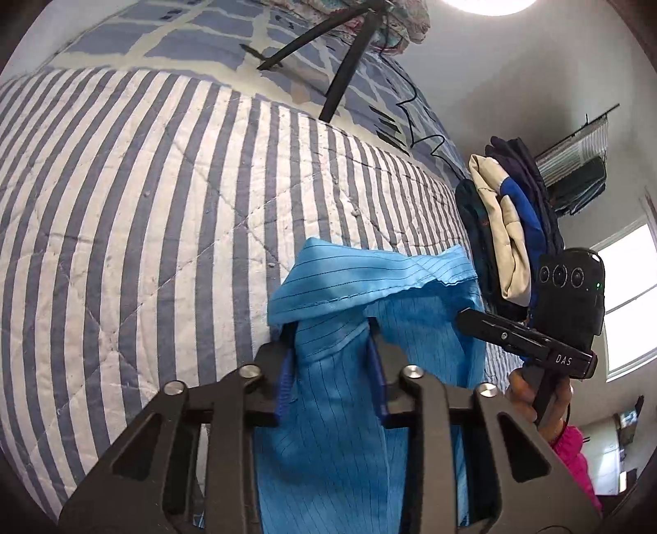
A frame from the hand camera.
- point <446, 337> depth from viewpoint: 6.2 inches
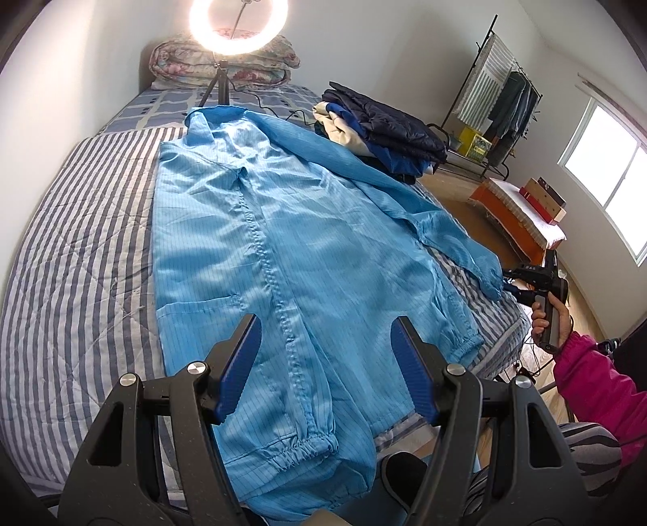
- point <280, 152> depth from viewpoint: 21.3 inches
